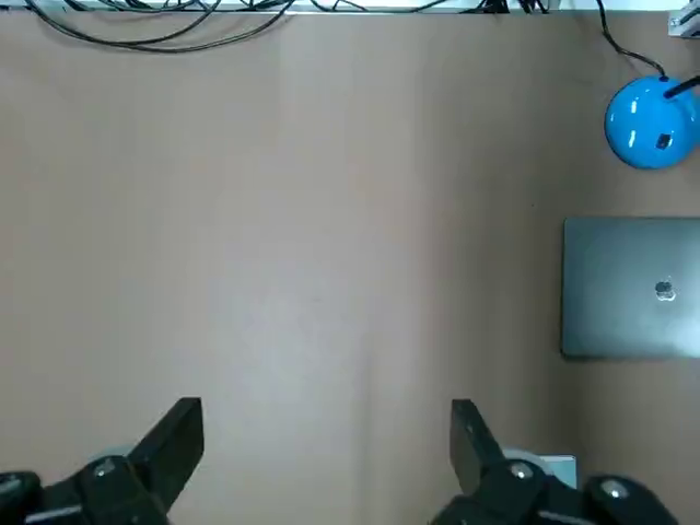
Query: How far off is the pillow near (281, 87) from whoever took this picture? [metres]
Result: not in frame
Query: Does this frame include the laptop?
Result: yes
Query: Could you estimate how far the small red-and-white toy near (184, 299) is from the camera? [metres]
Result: can't see any small red-and-white toy
